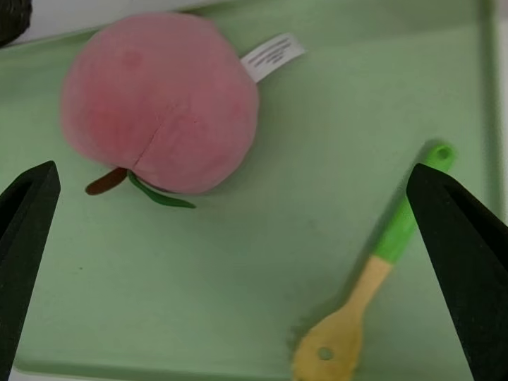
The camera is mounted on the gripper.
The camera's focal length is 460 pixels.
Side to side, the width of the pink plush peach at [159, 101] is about 11.3 cm.
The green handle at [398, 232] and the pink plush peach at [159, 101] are 16.1 cm apart.
